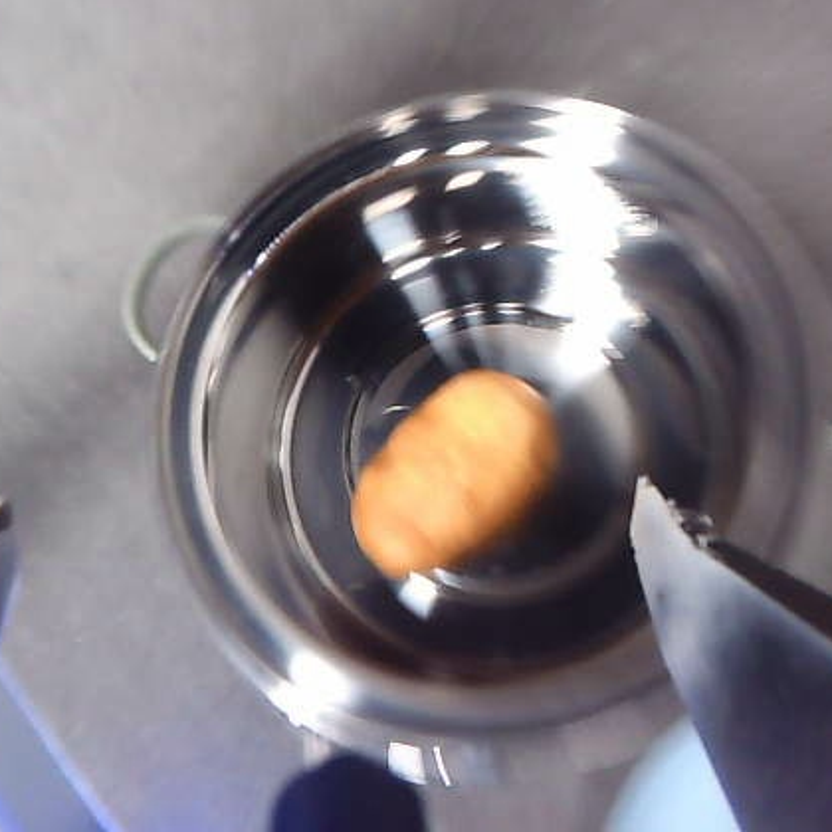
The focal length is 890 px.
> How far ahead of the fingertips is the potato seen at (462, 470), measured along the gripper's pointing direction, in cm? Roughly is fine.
18 cm along the approach axis.
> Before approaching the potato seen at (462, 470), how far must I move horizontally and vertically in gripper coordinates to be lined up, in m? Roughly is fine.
Move the gripper 0.05 m to the right and 0.09 m down.
